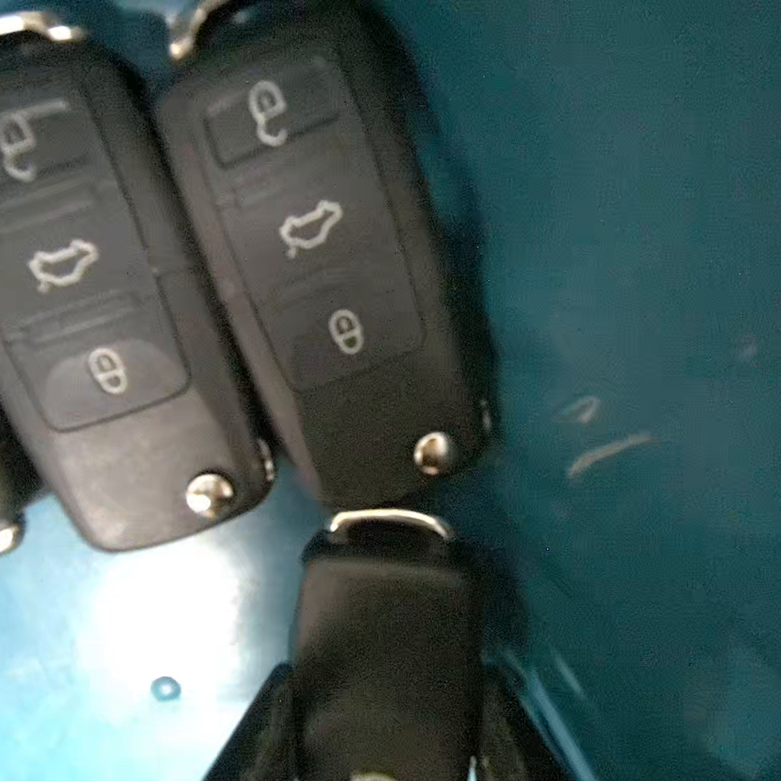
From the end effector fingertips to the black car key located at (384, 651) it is 0.8 in.
